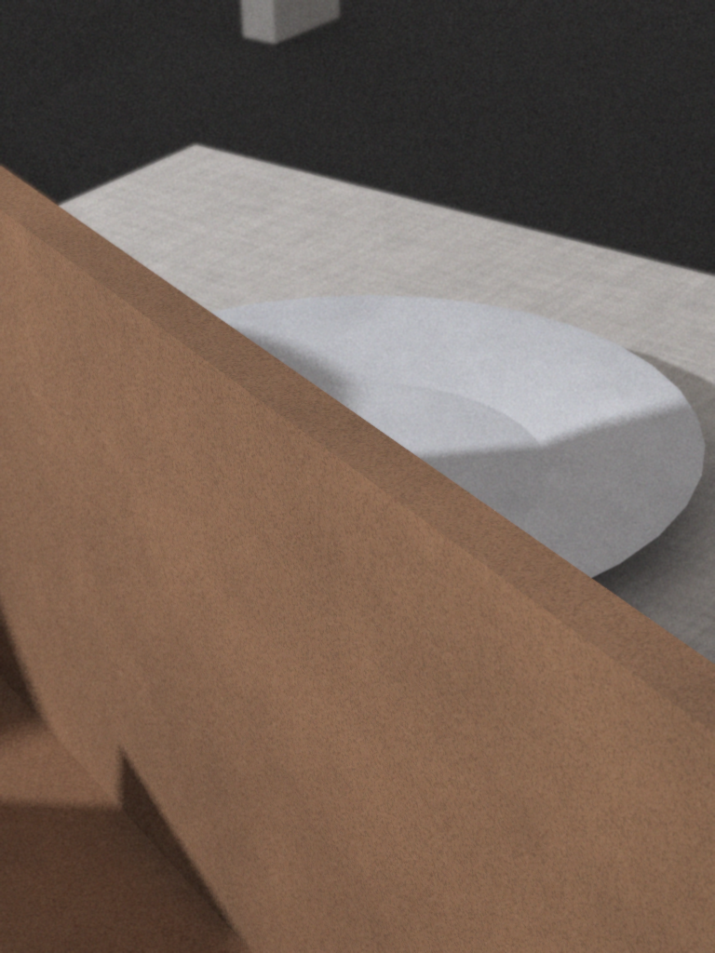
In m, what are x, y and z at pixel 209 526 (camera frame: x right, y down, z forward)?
(-0.034, 0.012, 0.553)

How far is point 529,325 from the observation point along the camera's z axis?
908 millimetres

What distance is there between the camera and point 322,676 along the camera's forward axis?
0.522 metres

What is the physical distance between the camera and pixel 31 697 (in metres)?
0.706

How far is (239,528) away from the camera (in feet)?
1.765

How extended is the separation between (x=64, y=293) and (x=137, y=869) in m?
0.159

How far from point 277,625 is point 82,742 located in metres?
0.160

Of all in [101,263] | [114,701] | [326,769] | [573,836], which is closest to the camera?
[573,836]

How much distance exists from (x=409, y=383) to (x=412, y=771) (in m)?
0.407

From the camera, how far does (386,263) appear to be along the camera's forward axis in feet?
3.293

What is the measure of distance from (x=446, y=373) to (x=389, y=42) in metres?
2.784

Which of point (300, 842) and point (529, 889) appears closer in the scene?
point (529, 889)

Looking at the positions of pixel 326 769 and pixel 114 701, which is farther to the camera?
pixel 114 701

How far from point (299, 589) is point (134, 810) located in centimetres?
15.8

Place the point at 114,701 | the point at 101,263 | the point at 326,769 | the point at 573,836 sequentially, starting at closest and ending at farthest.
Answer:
1. the point at 573,836
2. the point at 326,769
3. the point at 101,263
4. the point at 114,701

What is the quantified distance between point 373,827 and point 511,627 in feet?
0.314

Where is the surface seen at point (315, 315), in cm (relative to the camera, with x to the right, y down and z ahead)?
(-1.6, -6.3, 92.6)

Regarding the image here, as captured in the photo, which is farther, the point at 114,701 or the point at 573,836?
the point at 114,701

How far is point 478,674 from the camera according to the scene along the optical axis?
45.9cm

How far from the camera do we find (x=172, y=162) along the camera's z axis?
112.1cm

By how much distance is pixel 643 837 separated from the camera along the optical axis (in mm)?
422

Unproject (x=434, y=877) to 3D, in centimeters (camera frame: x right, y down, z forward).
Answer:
(1.6, 8.4, 50.1)

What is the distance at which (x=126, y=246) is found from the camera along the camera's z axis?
1.032 metres
